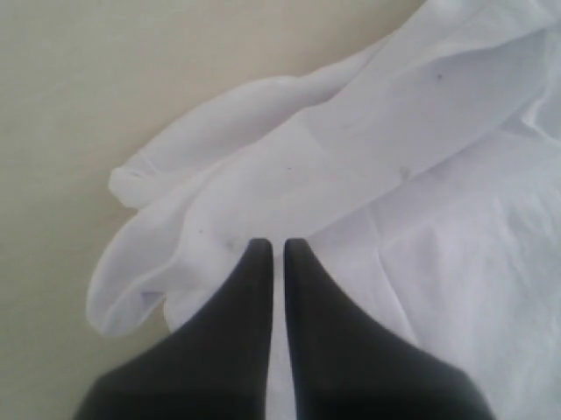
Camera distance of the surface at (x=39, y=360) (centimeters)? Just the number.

19.0

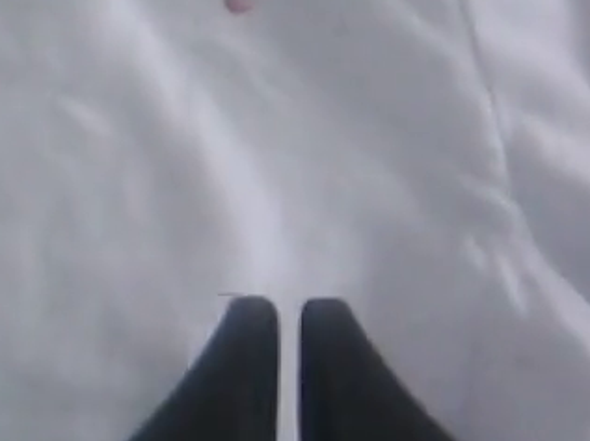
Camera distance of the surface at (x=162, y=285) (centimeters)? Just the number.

16.2

